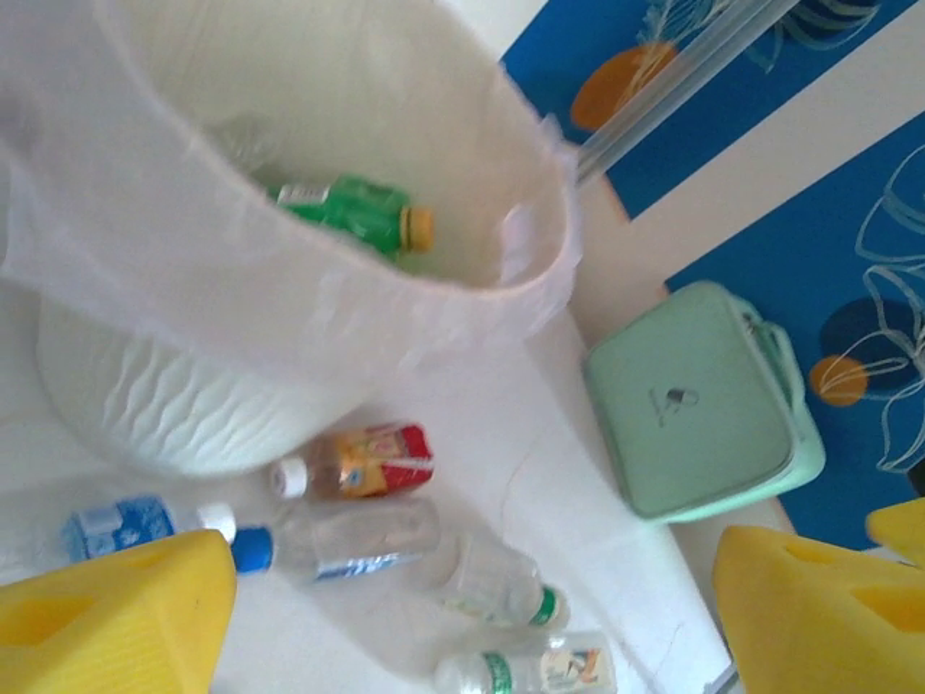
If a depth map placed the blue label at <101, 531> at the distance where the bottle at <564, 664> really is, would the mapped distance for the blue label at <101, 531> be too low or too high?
too high

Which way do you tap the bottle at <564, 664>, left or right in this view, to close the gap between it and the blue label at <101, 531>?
left

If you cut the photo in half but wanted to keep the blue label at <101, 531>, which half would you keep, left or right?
left

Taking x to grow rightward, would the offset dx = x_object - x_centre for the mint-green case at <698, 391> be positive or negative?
positive

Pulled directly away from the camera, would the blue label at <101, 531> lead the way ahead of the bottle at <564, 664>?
no

